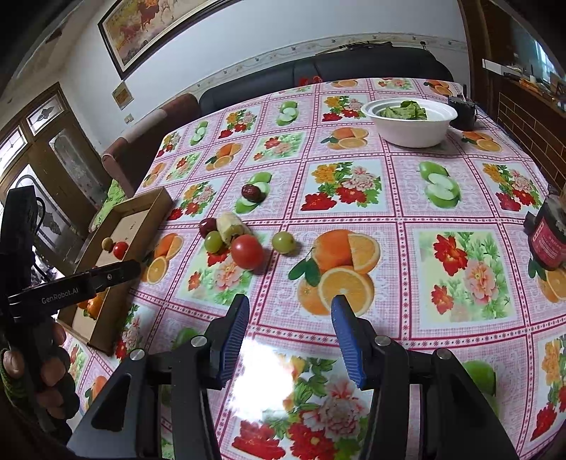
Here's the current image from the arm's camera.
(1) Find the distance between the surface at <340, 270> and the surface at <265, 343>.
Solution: roughly 9.0 cm
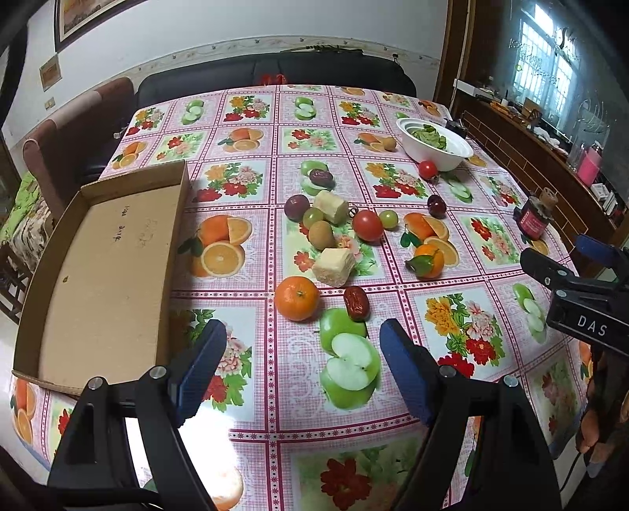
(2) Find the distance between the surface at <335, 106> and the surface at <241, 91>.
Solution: roughly 21.9 cm
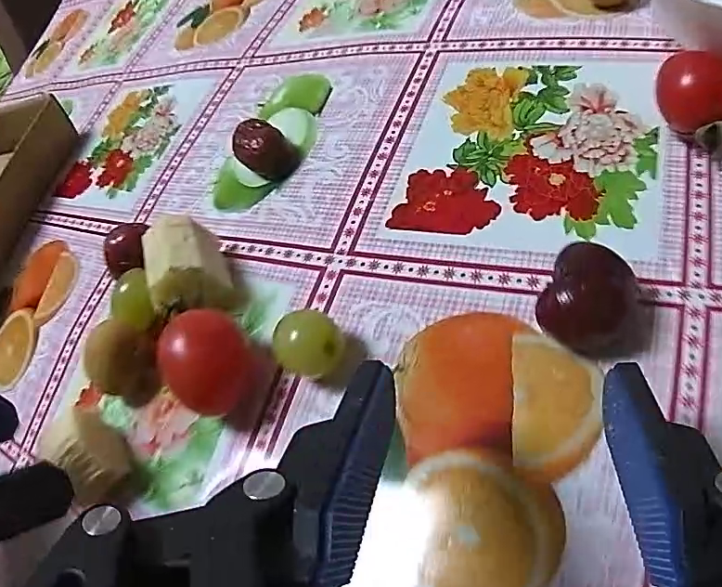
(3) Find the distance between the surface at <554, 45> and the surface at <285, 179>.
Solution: roughly 13.4 cm
